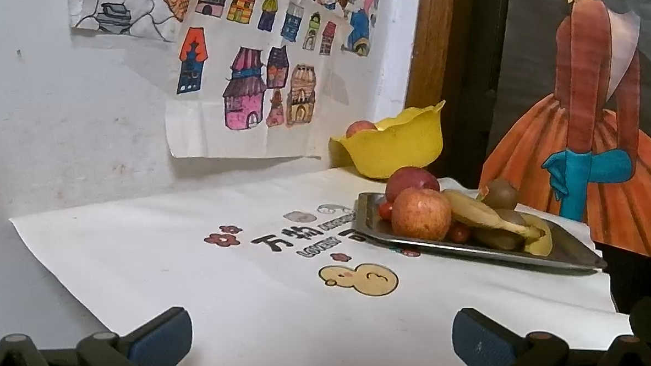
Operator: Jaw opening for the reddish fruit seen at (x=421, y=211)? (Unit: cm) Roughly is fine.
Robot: 6
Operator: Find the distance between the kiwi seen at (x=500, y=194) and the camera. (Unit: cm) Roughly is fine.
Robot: 48
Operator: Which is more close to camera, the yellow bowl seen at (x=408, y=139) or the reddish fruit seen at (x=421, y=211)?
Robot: reddish fruit
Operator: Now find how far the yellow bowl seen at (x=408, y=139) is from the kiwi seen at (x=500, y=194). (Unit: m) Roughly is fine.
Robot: 0.23
